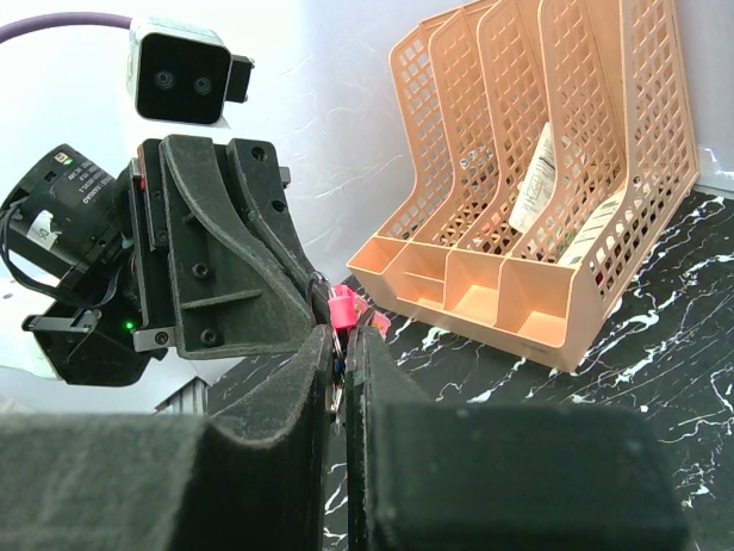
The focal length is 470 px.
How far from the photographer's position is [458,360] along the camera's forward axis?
55.4 cm

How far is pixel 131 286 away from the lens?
0.29m

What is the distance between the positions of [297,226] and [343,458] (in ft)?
1.31

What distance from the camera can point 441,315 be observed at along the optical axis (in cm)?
57.7

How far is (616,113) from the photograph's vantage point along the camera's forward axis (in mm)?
569

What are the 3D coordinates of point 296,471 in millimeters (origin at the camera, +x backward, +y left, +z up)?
(-61, 9, -26)

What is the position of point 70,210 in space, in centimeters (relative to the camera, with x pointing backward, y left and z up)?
(-24.8, 15.7, 3.4)

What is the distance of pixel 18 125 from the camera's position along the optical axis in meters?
0.60

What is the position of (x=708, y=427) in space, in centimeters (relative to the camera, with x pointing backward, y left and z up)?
(-36.5, -27.1, -12.1)

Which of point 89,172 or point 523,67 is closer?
point 89,172

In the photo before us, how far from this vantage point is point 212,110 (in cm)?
23.8

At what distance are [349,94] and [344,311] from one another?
666mm

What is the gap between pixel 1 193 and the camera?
61.7cm

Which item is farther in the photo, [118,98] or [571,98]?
[118,98]

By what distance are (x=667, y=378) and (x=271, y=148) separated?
391 mm

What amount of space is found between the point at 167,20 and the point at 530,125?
1.638 feet

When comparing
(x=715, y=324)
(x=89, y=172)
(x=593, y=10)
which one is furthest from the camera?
(x=593, y=10)

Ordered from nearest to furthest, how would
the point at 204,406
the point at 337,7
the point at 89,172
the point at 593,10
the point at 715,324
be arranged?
the point at 89,172 < the point at 715,324 < the point at 593,10 < the point at 337,7 < the point at 204,406

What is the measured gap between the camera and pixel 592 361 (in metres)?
0.46

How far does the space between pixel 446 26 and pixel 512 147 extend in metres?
0.18

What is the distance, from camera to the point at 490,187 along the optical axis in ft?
2.29

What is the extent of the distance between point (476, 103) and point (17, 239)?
0.57m
